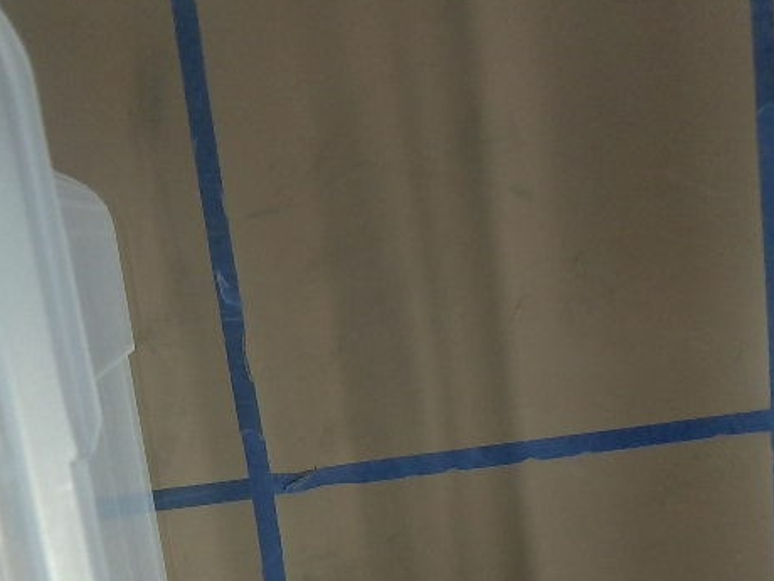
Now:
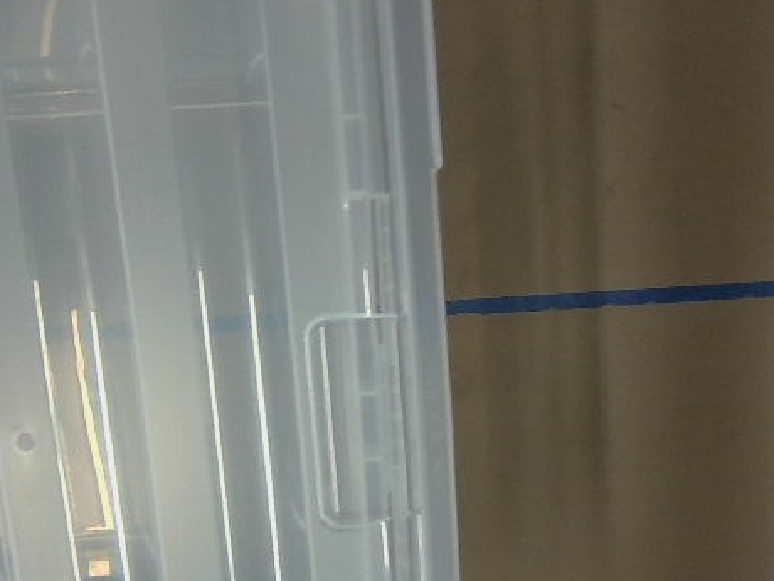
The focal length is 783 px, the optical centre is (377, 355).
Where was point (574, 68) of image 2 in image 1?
[455, 144]
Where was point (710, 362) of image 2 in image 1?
[674, 524]
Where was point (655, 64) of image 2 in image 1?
[568, 131]
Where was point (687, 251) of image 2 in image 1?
[631, 381]
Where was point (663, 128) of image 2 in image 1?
[586, 218]
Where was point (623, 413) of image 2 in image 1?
out of view
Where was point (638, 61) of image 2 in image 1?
[544, 128]
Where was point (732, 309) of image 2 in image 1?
[699, 452]
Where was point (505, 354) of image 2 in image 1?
[394, 533]
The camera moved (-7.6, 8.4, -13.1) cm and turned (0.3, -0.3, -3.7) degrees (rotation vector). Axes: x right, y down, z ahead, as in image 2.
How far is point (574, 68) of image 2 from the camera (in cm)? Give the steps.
In image 1: (455, 144)
Lens distortion: small
Corrected for the turn = (455, 144) rotated by (-0.3, 0.3, 3.7) degrees = (472, 154)
Shift in x = 472 - 574 = -102 px
Pixels from centre = 472 - 377 = 95 px
Depth = (focal length * move right - pixels from centre * move ahead) / shift = (783 * (-7.6) - 95 * (-13.1)) / (-102) = (-5950.8 - (-1244.5)) / (-102) = -4706.3 / (-102) = 46.1 cm
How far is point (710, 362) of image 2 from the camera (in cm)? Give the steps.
In image 1: (674, 524)
Lens distortion: small
Corrected for the turn = (674, 524) rotated by (-0.3, 0.3, 3.7) degrees = (667, 548)
Shift in y = 548 - 362 = 186 px
Pixels from centre = 548 - 355 = 193 px
Depth = (focal length * move down - pixels from centre * move ahead) / shift = (783 * 8.4 - 193 * (-13.1)) / 186 = (6577.2 - (-2528.3)) / 186 = 9105.5 / 186 = 49.0 cm
